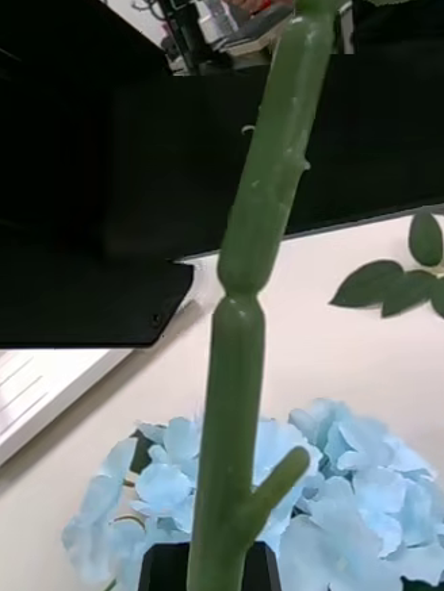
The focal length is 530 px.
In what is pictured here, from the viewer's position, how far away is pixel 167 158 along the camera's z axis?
0.339 ft

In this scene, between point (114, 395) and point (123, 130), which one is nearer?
point (123, 130)

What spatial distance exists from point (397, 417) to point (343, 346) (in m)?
0.093

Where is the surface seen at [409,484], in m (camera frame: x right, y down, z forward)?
(0.100, 0.102, 0.288)

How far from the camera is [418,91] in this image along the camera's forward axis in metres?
0.085

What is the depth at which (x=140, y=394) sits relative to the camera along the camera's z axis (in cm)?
56.6

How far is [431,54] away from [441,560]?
25.0cm

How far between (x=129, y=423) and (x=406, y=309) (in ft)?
0.950

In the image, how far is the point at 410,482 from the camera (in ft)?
0.958

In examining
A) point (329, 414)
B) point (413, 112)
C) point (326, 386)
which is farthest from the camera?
point (326, 386)

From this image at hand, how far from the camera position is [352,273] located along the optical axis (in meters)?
0.523

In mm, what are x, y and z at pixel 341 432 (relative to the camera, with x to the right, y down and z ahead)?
(71, 81, 319)

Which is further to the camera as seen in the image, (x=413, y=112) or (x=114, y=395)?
(x=114, y=395)

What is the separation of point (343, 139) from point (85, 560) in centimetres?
31.4

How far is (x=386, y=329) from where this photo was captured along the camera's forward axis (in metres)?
0.465

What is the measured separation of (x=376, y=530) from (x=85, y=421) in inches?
15.06

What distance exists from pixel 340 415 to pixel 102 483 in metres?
0.160

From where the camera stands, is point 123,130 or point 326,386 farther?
point 326,386

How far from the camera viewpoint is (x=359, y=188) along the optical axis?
8.9 centimetres

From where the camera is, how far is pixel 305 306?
0.541m

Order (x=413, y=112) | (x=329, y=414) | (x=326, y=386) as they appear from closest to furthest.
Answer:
1. (x=413, y=112)
2. (x=329, y=414)
3. (x=326, y=386)

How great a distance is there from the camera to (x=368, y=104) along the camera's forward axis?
0.088 metres

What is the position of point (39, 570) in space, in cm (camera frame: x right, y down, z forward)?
(-15.7, 23.7, 45.0)
